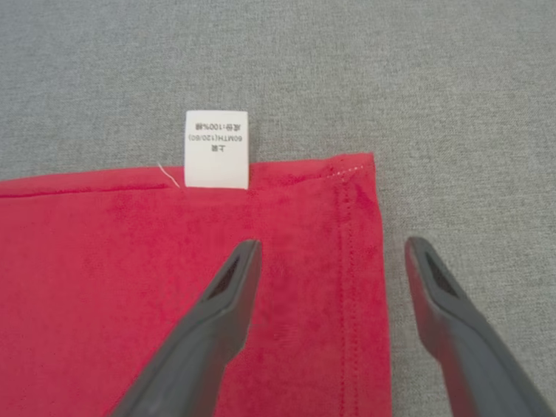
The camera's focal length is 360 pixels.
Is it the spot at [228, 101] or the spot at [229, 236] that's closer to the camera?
Closer: the spot at [229, 236]
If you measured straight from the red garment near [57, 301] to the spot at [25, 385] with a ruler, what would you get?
Best guess: 3.4 centimetres.
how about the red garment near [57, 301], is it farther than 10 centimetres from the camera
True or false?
True.
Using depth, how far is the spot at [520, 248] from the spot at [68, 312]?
They're about 19.3 centimetres apart.
